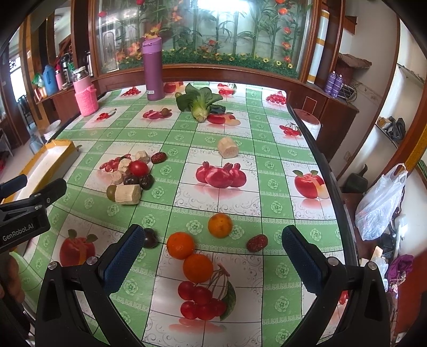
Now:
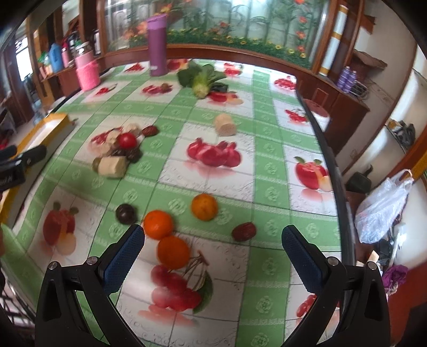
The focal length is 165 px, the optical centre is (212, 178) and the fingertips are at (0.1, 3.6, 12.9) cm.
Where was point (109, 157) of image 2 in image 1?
[123, 185]
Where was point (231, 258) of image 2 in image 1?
[248, 267]
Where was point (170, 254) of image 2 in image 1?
[194, 270]
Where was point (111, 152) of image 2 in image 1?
[123, 180]
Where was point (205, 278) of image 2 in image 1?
[228, 288]
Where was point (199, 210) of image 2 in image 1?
[217, 229]
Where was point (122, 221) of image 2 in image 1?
[146, 246]
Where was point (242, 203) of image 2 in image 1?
[252, 218]
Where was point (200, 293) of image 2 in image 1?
[225, 301]
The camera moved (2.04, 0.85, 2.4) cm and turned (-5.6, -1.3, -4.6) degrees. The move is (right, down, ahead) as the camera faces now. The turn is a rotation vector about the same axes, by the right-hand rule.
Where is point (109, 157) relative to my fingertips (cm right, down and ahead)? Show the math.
In image 1: (123, 185)
Lens distortion: too large to triangulate
Estimated depth: about 20.2 cm
Right of the camera: about -14.9 cm
Down from the camera: about -3.0 cm
Offset = (right, down, depth) - fingertips = (-14.9, -3.0, 20.2) - (0.1, 3.6, 12.9) = (-15.0, -6.6, 7.3) cm
Between the fingers? no
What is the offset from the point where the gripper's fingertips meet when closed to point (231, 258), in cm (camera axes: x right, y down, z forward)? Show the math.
In image 1: (248, 267)
Lens distortion: too large to triangulate
Estimated depth: about 17.1 cm
Right of the camera: about 2.2 cm
Down from the camera: about 9.2 cm
Offset = (right, down, depth) - fingertips = (2.2, 9.2, 17.1) - (0.1, 3.6, 12.9) = (2.1, 5.6, 4.2) cm
Between the fingers? no
